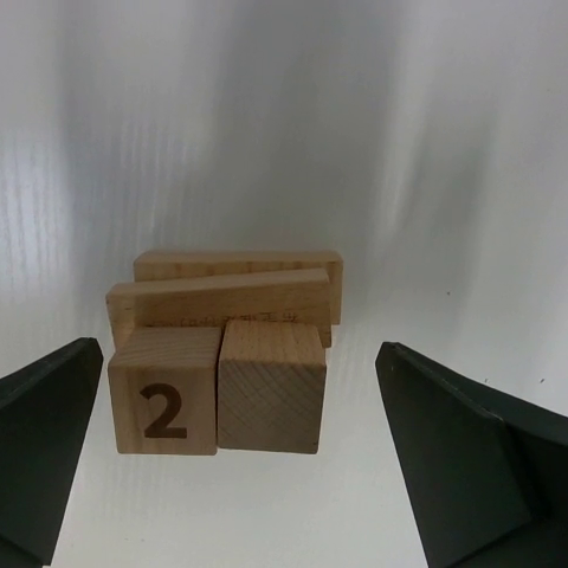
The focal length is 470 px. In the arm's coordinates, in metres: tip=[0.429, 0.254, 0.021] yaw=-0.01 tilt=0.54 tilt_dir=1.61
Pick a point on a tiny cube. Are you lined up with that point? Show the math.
Tiny cube: at (161, 372)
Going straight down, the gripper lands at: (234, 357)
Error right in the image ≈ -0.020 m
Error up in the image ≈ 0.005 m (as if seen from straight overhead; perspective puts the point's pixel below the landing spot)
Image right, in the arm's axes = (cos(yaw), sin(yaw)) = (cos(-0.01), sin(-0.01)) = (1.000, -0.010)
Image up, in the arm's axes = (-sin(yaw), cos(yaw)) = (0.010, 1.000)
Move = error right * image right + error up * image up = -0.020 * (1.000, -0.010) + 0.005 * (0.010, 1.000) = (-0.020, 0.005) m
Target = tip + move = (0.429, 0.254) + (-0.020, 0.005) = (0.409, 0.259) m
Distance to move = sqrt((-0.020)^2 + 0.005^2) = 0.021 m
Lined up (within 0.02 m)? 0.021 >= 0.02, so no
